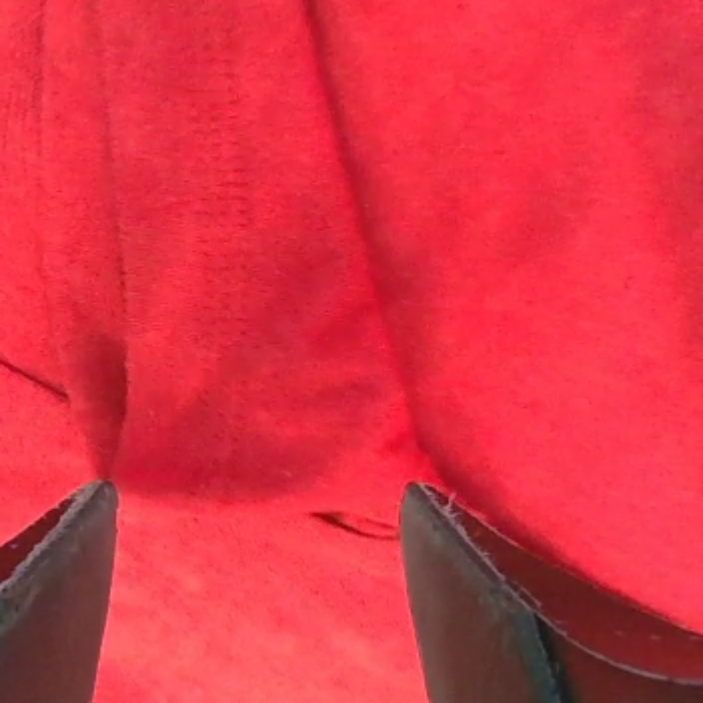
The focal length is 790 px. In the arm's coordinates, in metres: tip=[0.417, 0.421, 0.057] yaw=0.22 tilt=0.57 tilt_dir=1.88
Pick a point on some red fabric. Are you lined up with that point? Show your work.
Red fabric: at (263, 219)
Spot straight below the gripper: (262, 456)
Offset right in the image ≈ 0.000 m
Offset up in the image ≈ 0.049 m
Image right, in the arm's axes = (cos(yaw), sin(yaw)) = (cos(0.22), sin(0.22)) = (0.976, 0.218)
Image up, in the arm's axes = (-sin(yaw), cos(yaw)) = (-0.218, 0.976)
Move = offset right × image right + offset up × image up = 0.000 × (0.976, 0.218) + 0.049 × (-0.218, 0.976) = (-0.011, 0.048) m
New position = tip + move = (0.417, 0.421) + (-0.011, 0.048) = (0.406, 0.469) m
Length of the move = √((-0.011)² + 0.048²) = 0.049 m
Lined up (within 0.02 m)? 0.049 ≥ 0.02, so no
